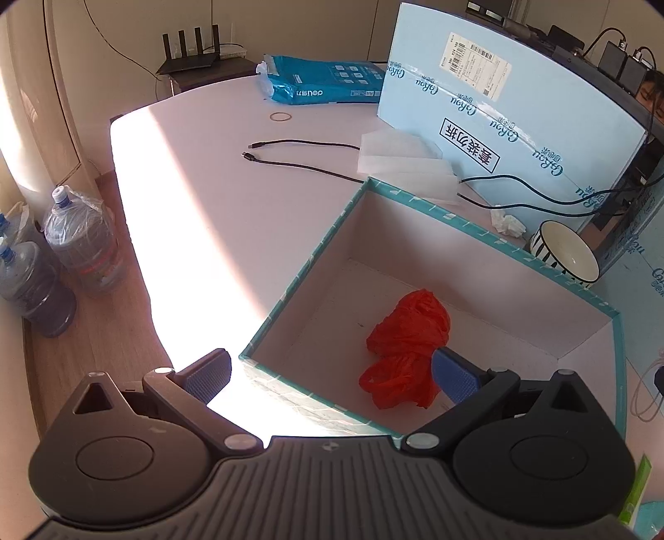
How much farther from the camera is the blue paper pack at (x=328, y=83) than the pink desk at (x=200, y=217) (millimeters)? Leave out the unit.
221
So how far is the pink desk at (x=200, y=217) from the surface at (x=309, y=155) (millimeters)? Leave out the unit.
209
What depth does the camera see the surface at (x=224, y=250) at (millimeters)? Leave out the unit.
357
